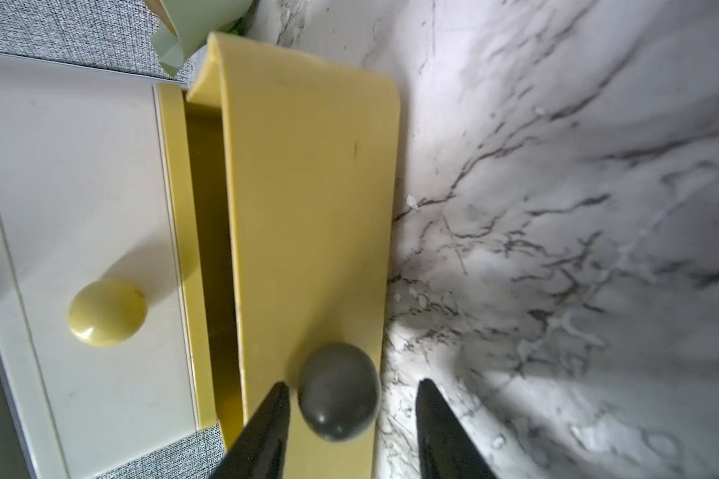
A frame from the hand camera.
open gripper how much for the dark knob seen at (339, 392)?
0.026 m
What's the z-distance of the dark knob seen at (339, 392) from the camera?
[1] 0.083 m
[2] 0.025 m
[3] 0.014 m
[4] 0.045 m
1
